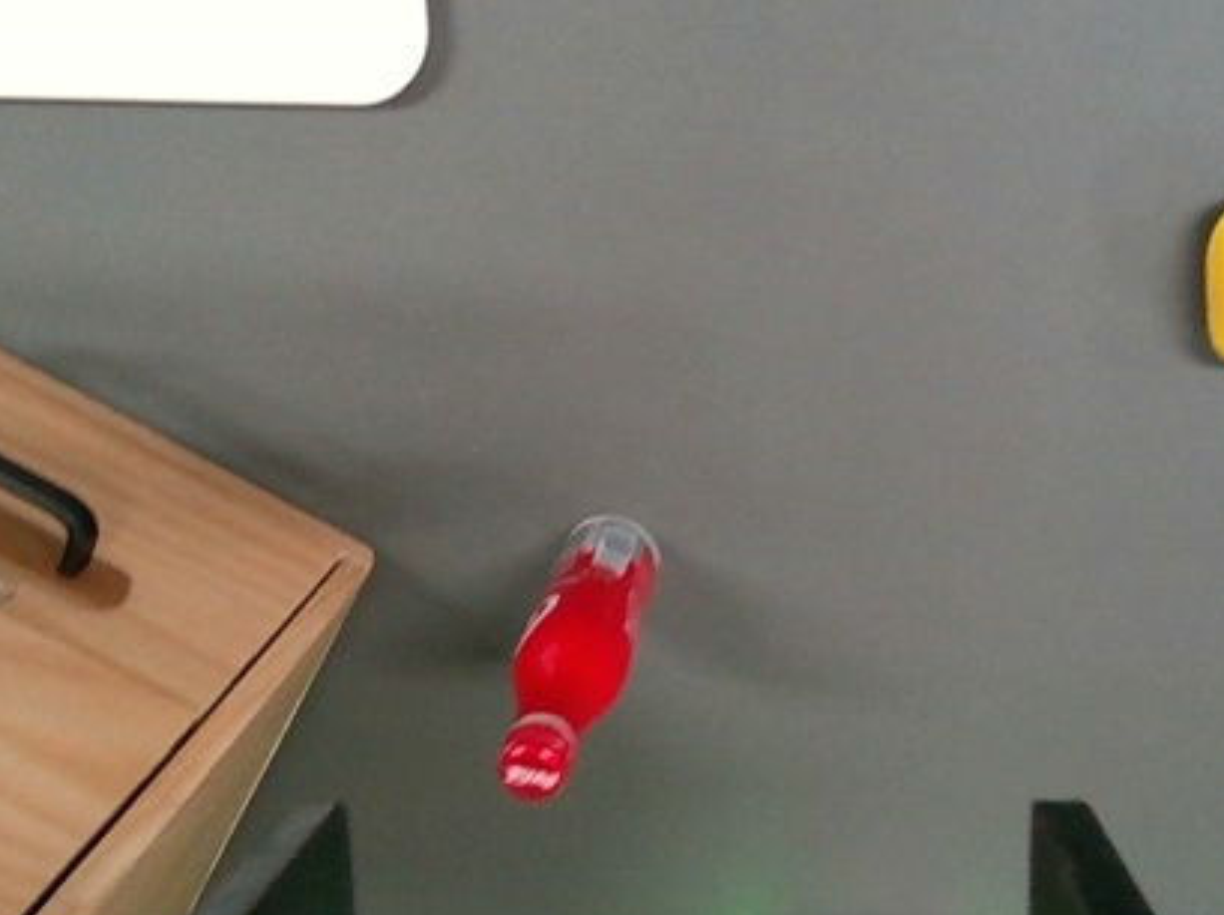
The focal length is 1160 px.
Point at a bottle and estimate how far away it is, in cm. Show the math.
Location: (579, 635)
Opposite edges: (525, 635), (625, 683)
Span in the image = √((625 - 525)² + (683 - 635)²) = 111 px
Physical span ≈ 5.0 cm
Distance from the camera = focal length · physical span / span in the image = 1160 · 5.0 / 111 = 52.3 cm
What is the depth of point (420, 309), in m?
0.581
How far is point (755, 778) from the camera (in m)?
0.676
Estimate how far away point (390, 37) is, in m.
0.530
